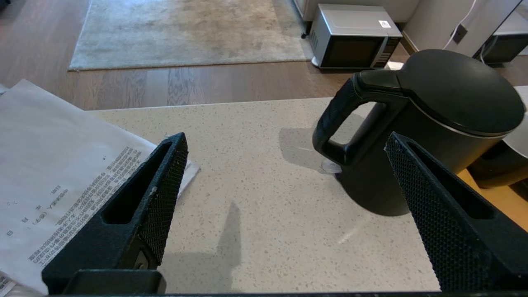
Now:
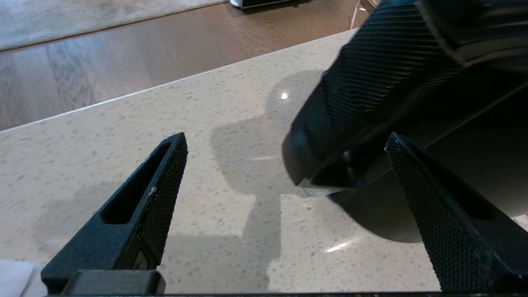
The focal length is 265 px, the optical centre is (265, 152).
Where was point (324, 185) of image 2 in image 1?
[329, 156]
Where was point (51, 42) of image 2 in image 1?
[173, 67]
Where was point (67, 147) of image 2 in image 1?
[210, 119]
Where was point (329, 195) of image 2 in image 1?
[336, 176]
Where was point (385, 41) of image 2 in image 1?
[346, 90]
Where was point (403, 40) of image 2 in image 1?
[350, 90]
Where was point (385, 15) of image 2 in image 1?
[348, 82]
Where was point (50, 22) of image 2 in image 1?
[177, 54]
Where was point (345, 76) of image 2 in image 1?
[336, 100]
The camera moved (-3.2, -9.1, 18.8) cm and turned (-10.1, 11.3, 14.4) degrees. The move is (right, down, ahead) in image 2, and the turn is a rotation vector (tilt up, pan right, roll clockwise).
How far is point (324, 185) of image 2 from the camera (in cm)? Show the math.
Same point in image 1: (329, 156)
Lens distortion: small
With the camera's turn undone = (329, 156) rotated by (10.1, -11.3, -14.4) degrees = (270, 100)
Parallax in y = 100 − 185 = -85 px
Pixels from centre = 100 − 152 = -52 px
Depth = (focal length × move down − pixels from centre × move ahead) ÷ parallax = (265 × (-9.1) − (-52) × 18.8) ÷ (-85) = (-2411.5 − (-977.6)) ÷ (-85) = -1433.9 ÷ (-85) = 16.9 cm
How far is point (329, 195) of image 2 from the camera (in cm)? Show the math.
Same point in image 1: (336, 176)
Lens distortion: small
With the camera's turn undone = (336, 176) rotated by (10.1, -11.3, -14.4) degrees = (281, 118)
Parallax in y = 118 − 195 = -77 px
Pixels from centre = 118 − 152 = -34 px
Depth = (focal length × move down − pixels from centre × move ahead) ÷ parallax = (265 × (-9.1) − (-34) × 18.8) ÷ (-77) = (-2411.5 − (-639.2)) ÷ (-77) = -1772.3 ÷ (-77) = 23.0 cm
